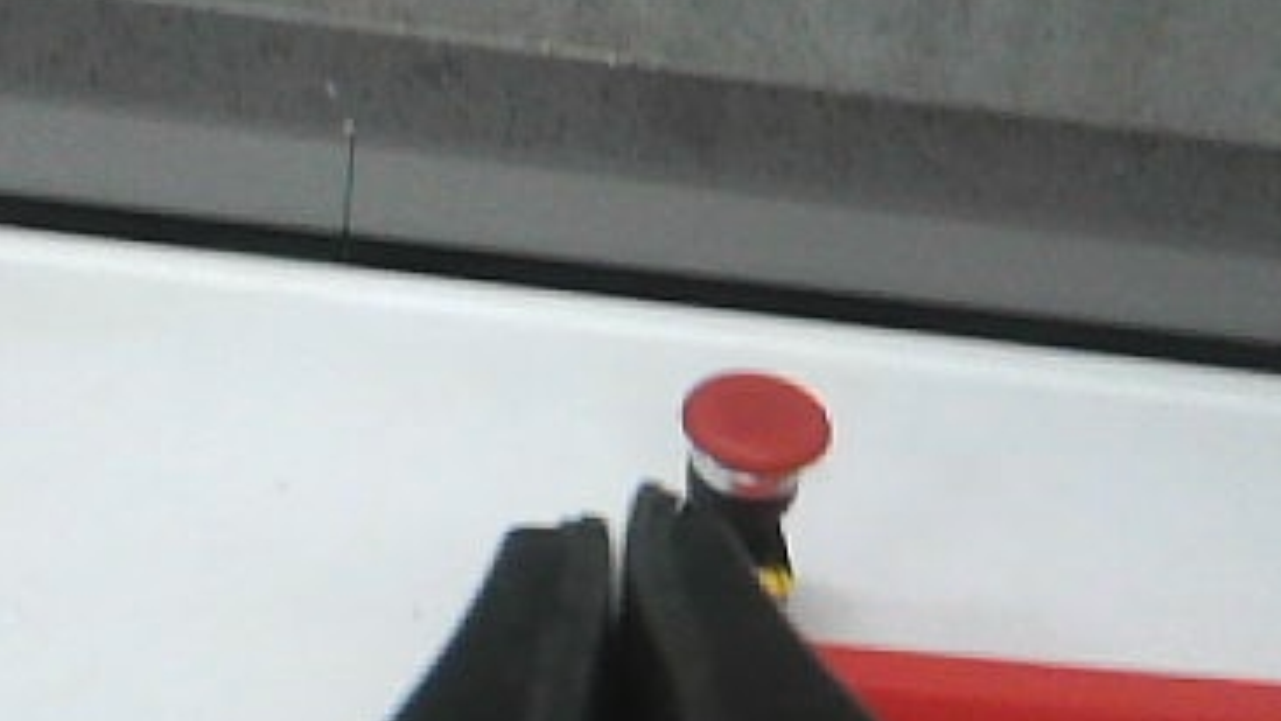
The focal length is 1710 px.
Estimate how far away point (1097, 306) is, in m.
0.620
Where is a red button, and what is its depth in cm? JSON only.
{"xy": [754, 421], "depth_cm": 43.4}
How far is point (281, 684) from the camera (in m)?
0.438
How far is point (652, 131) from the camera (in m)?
0.570
